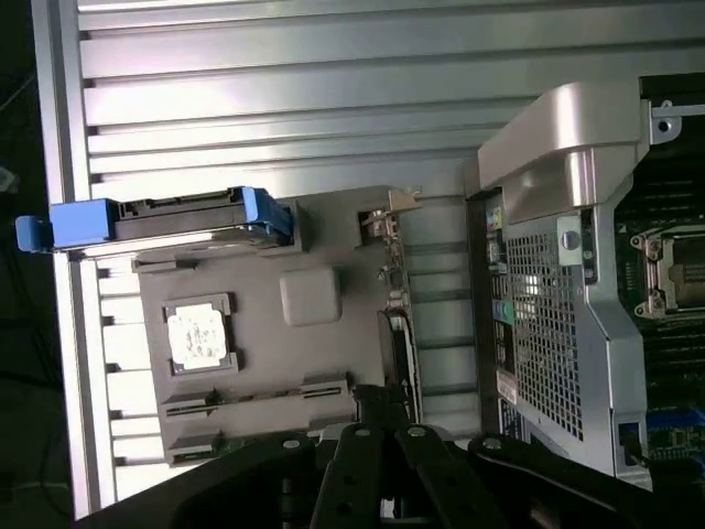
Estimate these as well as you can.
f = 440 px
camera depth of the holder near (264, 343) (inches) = 13.8
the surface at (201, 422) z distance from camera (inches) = 13.9
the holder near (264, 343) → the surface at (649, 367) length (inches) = 12.3
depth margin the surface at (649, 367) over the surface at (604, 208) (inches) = 5.4
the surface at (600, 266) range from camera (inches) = 8.4
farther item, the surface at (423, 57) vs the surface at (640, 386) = surface at (423, 57)
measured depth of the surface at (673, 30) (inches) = 13.9
